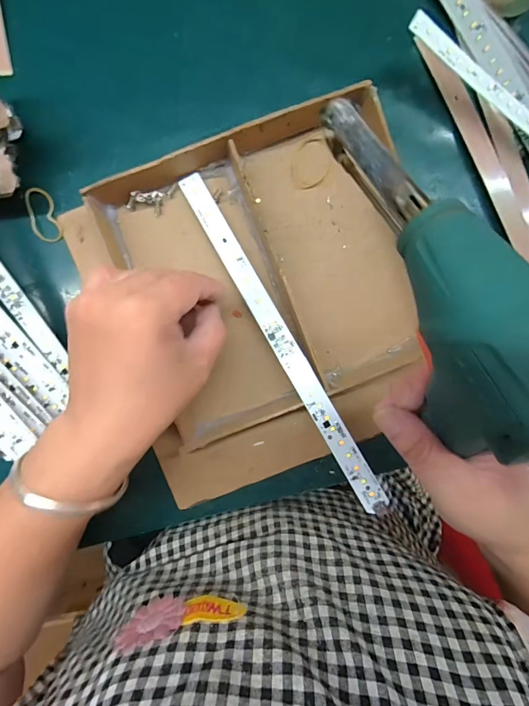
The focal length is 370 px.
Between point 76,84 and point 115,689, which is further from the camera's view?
point 76,84

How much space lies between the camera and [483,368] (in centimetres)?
11.2

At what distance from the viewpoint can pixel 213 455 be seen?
11.87 inches

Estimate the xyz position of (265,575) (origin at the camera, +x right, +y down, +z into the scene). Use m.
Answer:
(0.001, 0.142, 0.233)

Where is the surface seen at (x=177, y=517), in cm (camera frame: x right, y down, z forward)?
(-7.5, 14.0, 31.3)

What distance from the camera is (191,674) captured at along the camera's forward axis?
17.4cm

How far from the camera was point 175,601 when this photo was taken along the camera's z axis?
0.722 feet

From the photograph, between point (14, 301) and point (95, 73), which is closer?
point (14, 301)

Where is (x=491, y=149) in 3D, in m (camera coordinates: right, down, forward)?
(0.182, -0.163, 0.294)

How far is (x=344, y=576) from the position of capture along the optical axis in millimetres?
227

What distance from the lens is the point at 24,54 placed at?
28.5cm

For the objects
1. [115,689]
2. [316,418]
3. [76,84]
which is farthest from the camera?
[76,84]

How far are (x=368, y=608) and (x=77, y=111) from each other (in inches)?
16.17

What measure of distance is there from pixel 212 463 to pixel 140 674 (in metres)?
0.142

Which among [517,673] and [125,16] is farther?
[125,16]

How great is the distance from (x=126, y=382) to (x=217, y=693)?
0.149 m

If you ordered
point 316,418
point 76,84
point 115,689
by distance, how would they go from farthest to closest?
point 76,84
point 316,418
point 115,689

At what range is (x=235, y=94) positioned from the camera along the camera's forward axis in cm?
32.3

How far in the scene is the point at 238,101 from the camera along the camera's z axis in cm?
32.3

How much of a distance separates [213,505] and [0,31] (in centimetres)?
40.6

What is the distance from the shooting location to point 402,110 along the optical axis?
290 mm

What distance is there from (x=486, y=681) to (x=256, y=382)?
8.61 inches

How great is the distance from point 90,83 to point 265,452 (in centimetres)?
33.3
